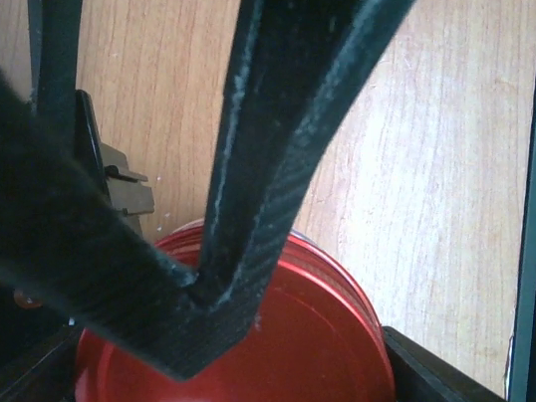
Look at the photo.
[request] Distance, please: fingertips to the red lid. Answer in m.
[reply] 0.029 m
